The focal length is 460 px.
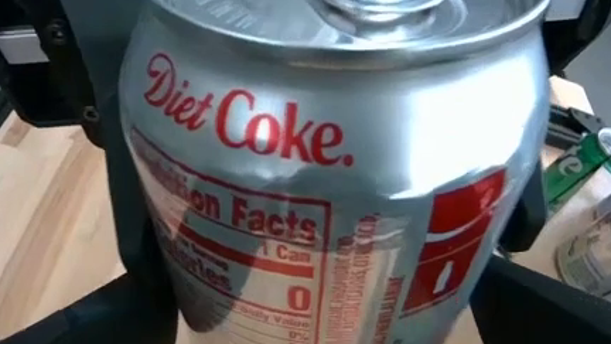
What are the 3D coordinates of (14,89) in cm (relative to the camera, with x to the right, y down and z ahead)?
(-8.7, -2.5, 13.6)

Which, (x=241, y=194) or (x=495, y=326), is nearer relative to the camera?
(x=241, y=194)

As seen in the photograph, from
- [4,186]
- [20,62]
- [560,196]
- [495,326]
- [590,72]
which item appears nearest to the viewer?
[495,326]

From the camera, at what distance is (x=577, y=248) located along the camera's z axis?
0.302 m

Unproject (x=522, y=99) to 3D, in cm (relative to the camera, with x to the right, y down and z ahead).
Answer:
(3.1, -1.0, 6.7)

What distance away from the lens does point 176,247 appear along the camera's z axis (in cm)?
7.6

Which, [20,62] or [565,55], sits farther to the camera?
[565,55]

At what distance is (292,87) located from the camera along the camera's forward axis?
61 millimetres

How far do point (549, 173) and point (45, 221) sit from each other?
1.698 ft

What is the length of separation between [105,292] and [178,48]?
0.148 feet

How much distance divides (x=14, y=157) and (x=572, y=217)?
1.523ft

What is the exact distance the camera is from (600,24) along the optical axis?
13.9cm

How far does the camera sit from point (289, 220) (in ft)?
0.211

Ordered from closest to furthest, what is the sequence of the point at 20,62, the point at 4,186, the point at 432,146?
the point at 432,146, the point at 20,62, the point at 4,186

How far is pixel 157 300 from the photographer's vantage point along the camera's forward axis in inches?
3.26

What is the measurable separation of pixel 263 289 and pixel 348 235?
1.7 centimetres

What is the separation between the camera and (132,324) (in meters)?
0.073

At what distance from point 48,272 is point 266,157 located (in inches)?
13.98

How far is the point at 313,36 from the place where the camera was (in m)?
0.061

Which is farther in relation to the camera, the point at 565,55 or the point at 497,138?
the point at 565,55

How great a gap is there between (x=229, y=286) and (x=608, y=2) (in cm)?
13.3

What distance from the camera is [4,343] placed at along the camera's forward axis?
6.2cm

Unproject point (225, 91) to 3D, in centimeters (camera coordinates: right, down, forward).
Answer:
(-1.1, -1.1, 6.3)
